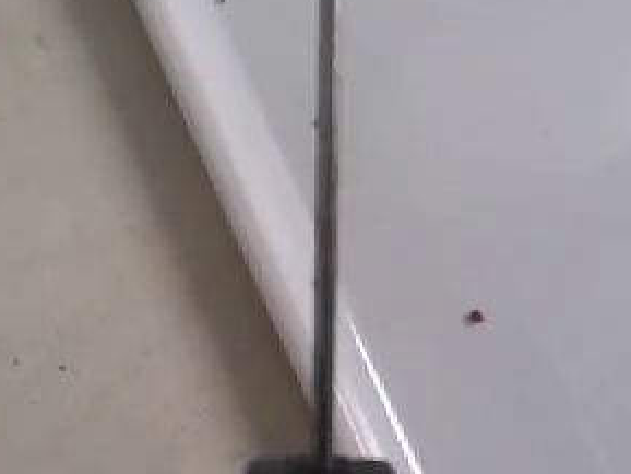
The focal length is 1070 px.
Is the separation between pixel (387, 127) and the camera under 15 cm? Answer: No
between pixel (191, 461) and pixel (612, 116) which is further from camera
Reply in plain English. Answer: I'd go with pixel (612, 116).
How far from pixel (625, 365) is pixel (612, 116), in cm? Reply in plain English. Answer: Best guess: 6.4 cm.
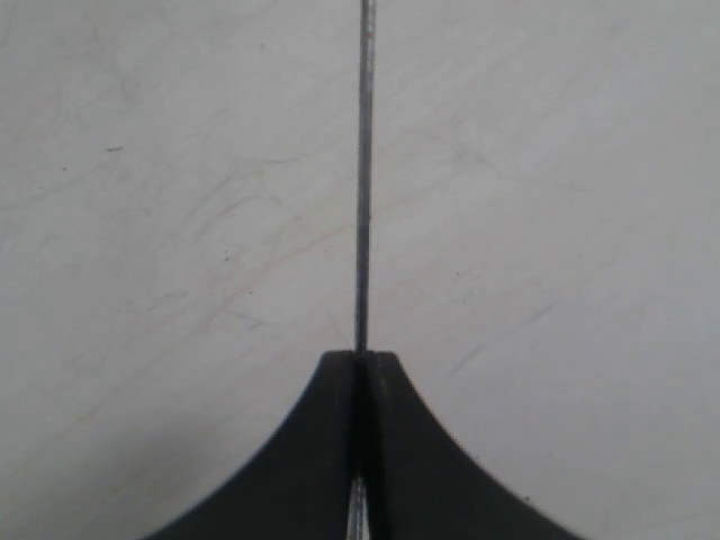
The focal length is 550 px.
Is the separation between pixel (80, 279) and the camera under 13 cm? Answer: No
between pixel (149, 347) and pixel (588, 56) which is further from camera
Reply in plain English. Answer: I'd go with pixel (149, 347).
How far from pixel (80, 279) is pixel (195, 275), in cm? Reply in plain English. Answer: Best guess: 3.7 cm.
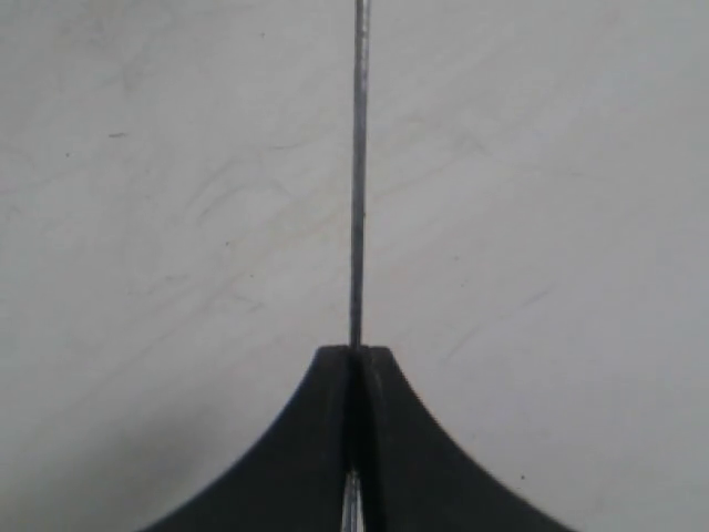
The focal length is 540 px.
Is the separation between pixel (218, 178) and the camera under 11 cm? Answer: No
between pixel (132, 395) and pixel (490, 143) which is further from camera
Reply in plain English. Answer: I'd go with pixel (132, 395).
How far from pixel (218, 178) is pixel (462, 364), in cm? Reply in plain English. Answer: Best guess: 9.0 cm.
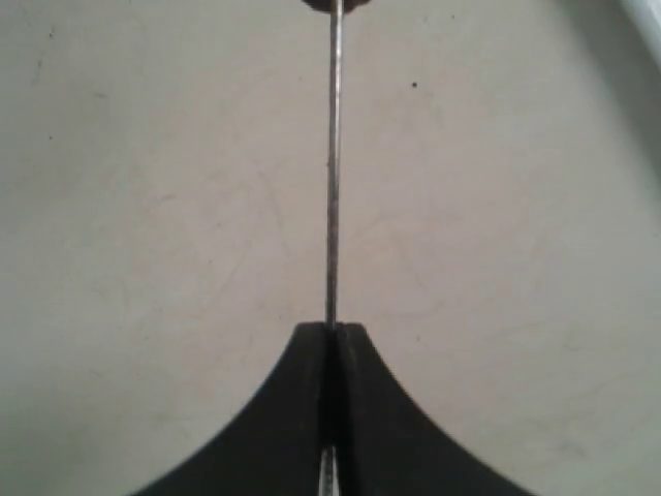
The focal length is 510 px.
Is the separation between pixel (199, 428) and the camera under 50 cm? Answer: Yes
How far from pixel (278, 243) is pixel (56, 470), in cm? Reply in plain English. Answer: Best guess: 12.4 cm.
